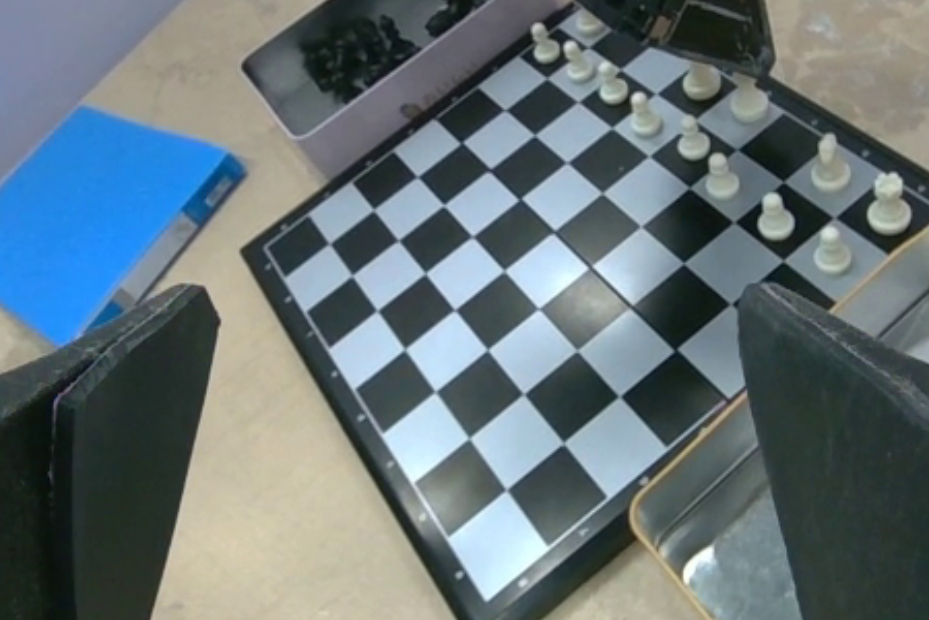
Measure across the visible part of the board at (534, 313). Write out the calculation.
Real size ~ 28.0 cm
Opposite edges: (362, 458), (796, 94)
Apparent size = sqrt((796 - 362)**2 + (458 - 94)**2) = 566 px
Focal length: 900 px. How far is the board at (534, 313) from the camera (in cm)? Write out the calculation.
Depth = focal length * real size / apparent size = 900 * 28.0 / 566 = 44.5 cm
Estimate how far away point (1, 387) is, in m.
0.099
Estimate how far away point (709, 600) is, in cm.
34.0
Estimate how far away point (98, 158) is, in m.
0.662
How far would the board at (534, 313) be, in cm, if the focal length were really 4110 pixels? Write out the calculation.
Depth = focal length * real size / apparent size = 4110 * 28.0 / 566 = 203.3 cm
